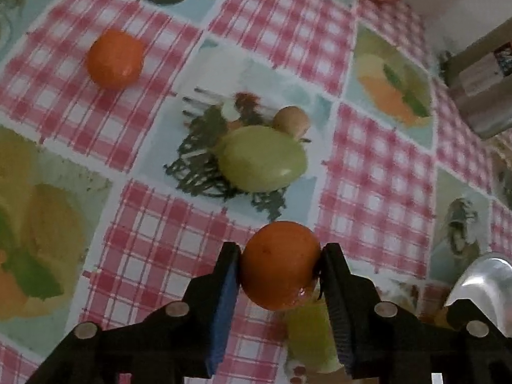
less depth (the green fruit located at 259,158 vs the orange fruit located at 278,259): the orange fruit
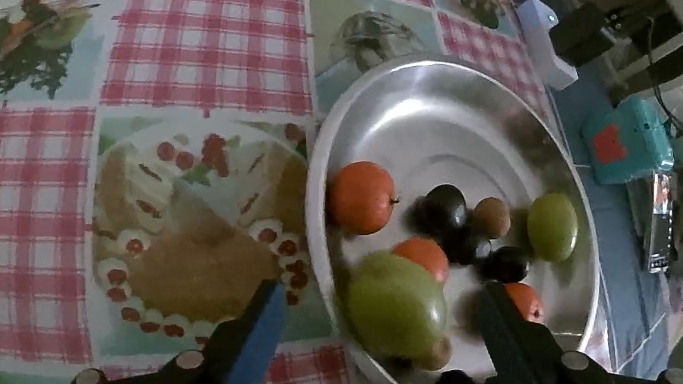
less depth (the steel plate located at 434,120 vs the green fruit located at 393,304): the green fruit
